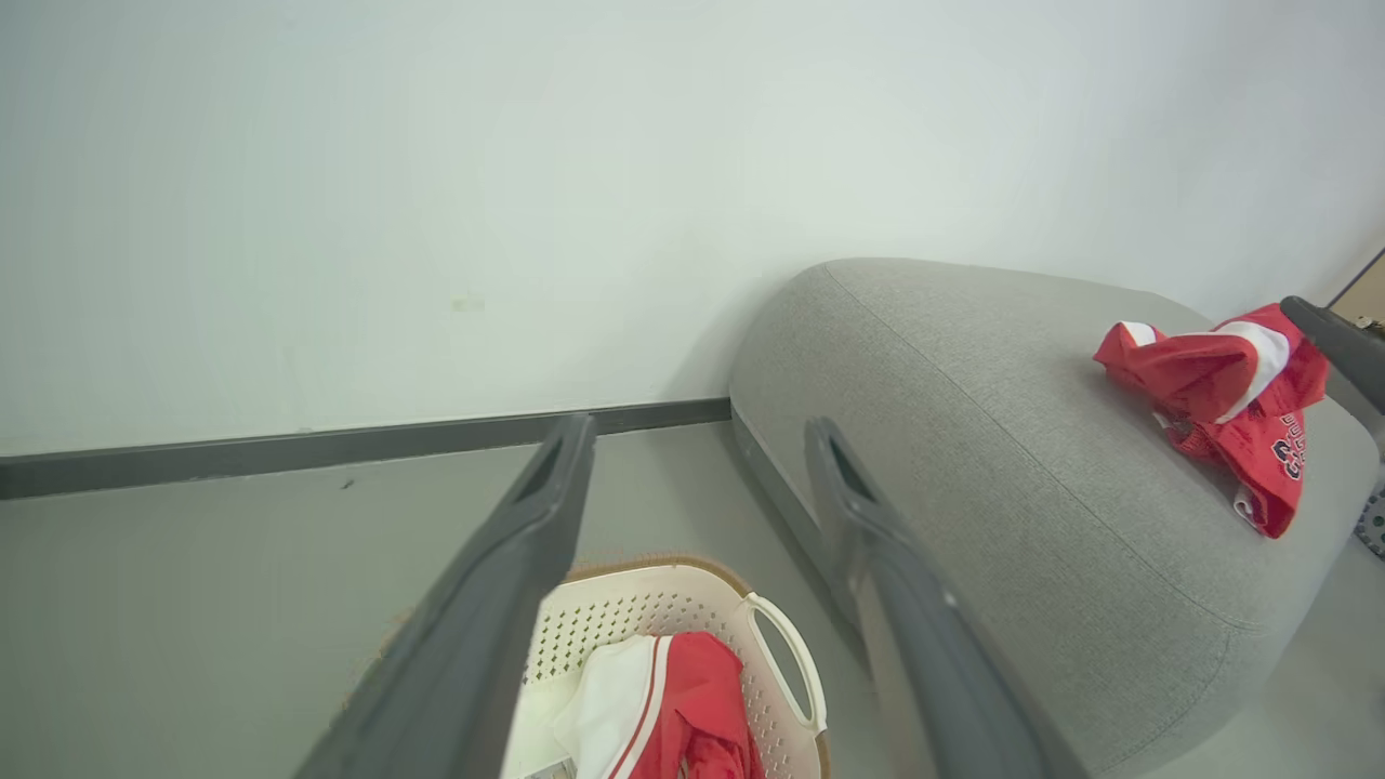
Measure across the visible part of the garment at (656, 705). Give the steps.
Real size ≈ 15.0 cm
Opposite edges: (567, 705), (743, 705)
Size in the image = 743 − 567 = 176 px
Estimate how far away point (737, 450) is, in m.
0.809
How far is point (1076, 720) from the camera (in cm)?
38.5
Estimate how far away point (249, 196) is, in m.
0.394
